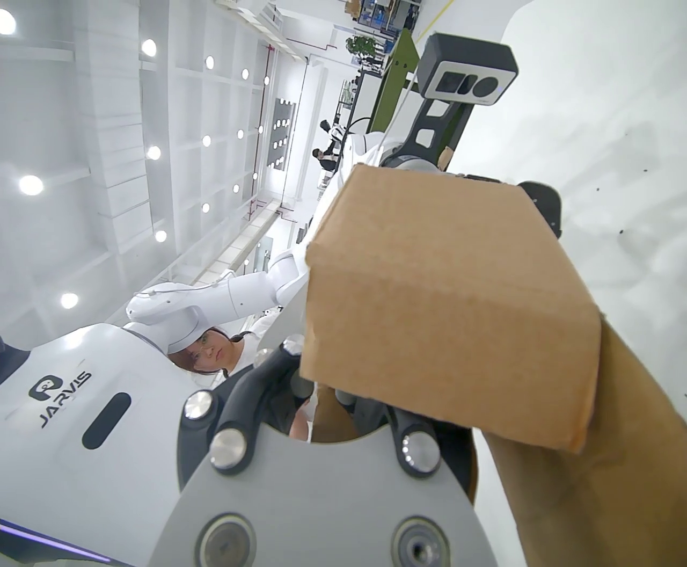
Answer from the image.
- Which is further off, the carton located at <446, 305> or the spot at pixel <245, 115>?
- Farther: the spot at pixel <245, 115>
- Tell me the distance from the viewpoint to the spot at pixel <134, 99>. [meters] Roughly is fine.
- Somewhere near 3.55 m.
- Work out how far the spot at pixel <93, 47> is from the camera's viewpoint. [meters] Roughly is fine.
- I'd estimate 2.81 m.
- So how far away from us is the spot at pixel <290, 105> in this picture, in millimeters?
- Somewhere near 6285 mm.
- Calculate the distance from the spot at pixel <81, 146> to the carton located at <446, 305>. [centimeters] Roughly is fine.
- The distance is about 481 cm.
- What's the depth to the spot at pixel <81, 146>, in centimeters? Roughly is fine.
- About 315 cm.
